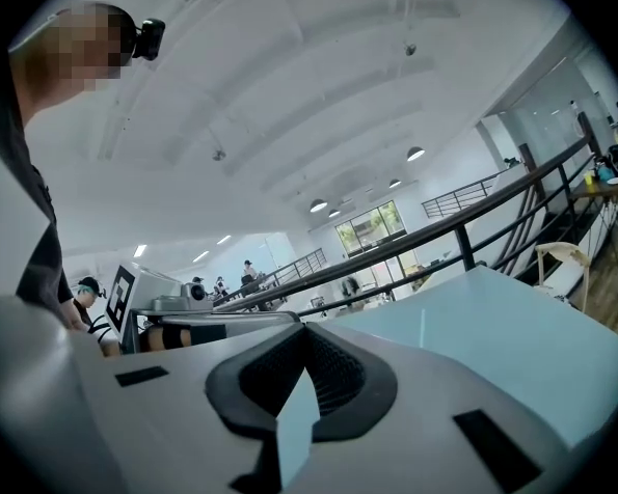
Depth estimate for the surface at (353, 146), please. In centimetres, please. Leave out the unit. 415.2
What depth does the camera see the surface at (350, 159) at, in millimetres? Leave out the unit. 4687
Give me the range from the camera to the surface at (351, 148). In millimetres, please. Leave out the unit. 4204
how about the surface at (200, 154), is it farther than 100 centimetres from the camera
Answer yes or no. Yes
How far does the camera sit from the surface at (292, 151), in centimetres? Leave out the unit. 354.9
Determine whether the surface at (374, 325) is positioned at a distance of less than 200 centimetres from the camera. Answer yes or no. Yes
